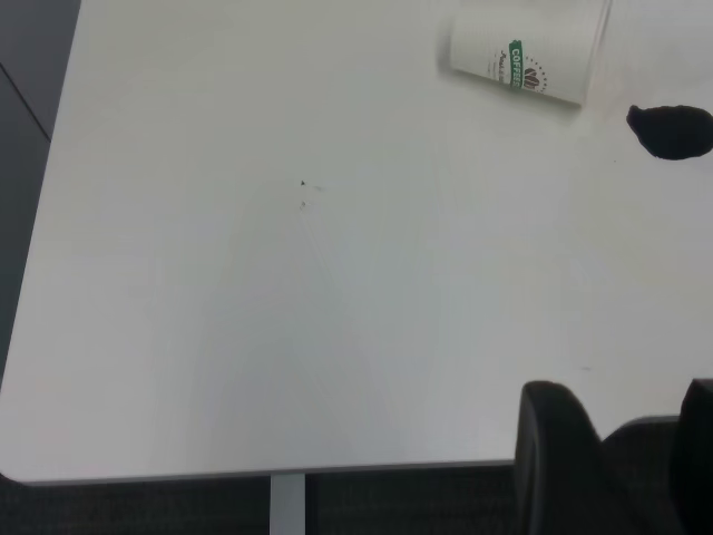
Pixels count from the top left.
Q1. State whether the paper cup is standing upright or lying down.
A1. lying on its side

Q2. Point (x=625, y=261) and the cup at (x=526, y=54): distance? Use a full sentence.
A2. The distance separating point (x=625, y=261) and the cup at (x=526, y=54) is roughly 19.0 centimetres.

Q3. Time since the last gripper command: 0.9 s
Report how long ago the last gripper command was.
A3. The last gripper command was 0.9 s ago.

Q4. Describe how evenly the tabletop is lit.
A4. fairly even, soft light

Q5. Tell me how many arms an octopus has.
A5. An octopus has eight arms.

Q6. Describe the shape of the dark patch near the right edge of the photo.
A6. rounded blob, narrower on the left

